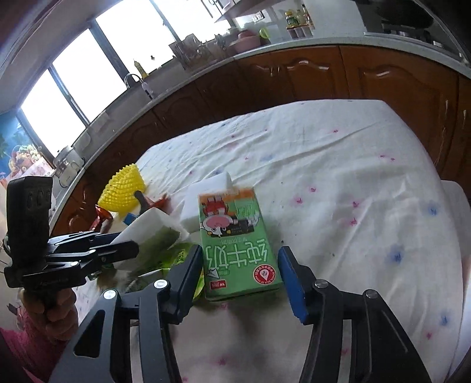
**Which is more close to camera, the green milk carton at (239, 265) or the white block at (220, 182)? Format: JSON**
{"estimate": "green milk carton"}

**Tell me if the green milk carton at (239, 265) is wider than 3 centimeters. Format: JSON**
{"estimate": true}

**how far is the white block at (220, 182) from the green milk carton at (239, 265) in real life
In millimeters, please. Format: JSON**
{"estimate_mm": 119}

